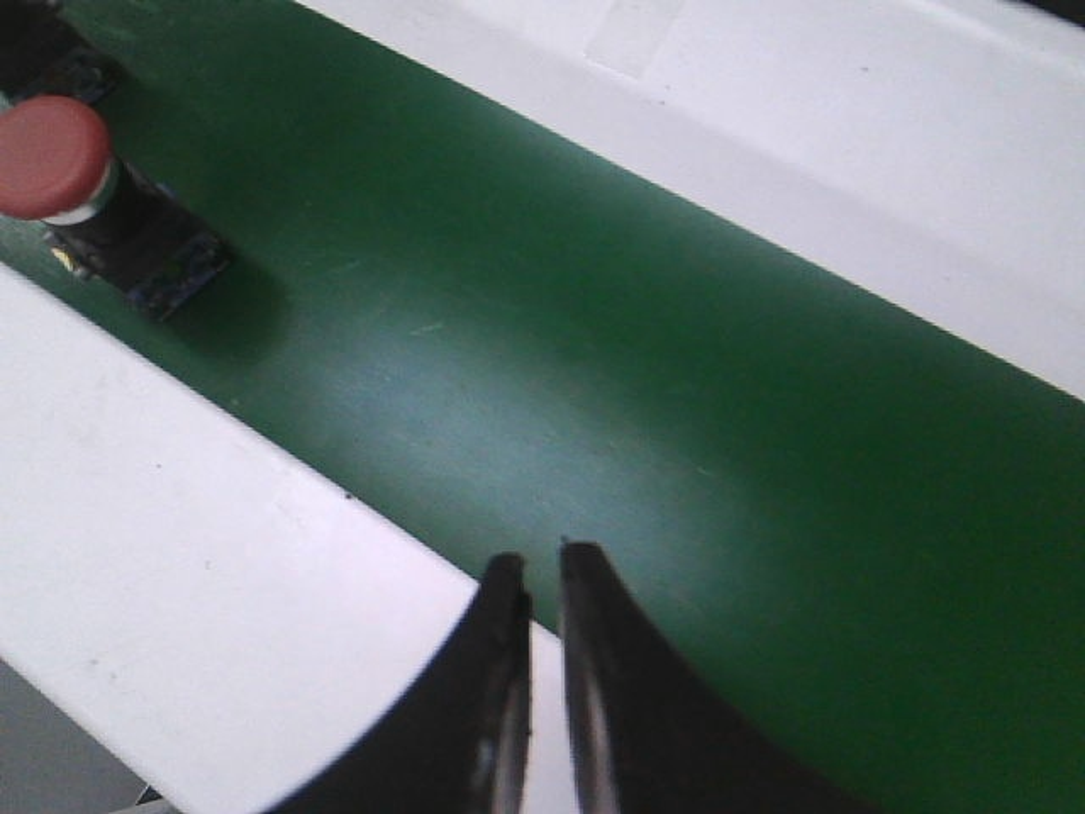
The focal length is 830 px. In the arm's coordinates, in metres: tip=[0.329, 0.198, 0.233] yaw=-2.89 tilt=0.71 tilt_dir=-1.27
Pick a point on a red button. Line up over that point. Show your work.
Red button: pixel (55, 139)
Going straight down, the gripper lands at: (569, 636)
Gap right in the picture ≈ -0.139 m
Gap up in the picture ≈ 0.138 m
Picture right, in the arm's axes = (cos(yaw), sin(yaw)) = (cos(-2.89), sin(-2.89)) = (-0.969, -0.249)
Picture up, in the arm's axes = (-sin(yaw), cos(yaw)) = (0.249, -0.969)
Move = gap right * picture right + gap up * picture up = -0.139 * (-0.969, -0.249) + 0.138 * (0.249, -0.969) = (0.169, -0.099) m
Target = tip + move = (0.329, 0.198) + (0.169, -0.099) = (0.498, 0.099) m
Length of the move = sqrt(0.169^2 + (-0.099)^2) = 0.196 m
Lined up before the move (within 0.02 m)? 0.196 >= 0.02, so no
